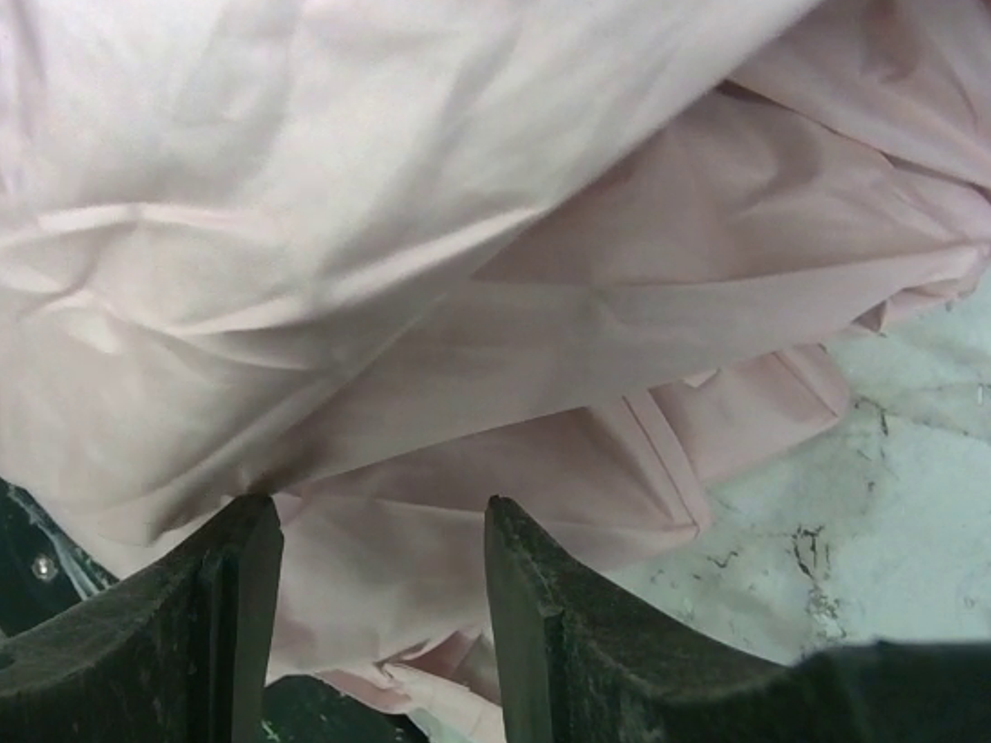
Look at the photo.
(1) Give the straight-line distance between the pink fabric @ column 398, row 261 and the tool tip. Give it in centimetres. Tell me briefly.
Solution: Around 6.3 centimetres to the pink fabric.
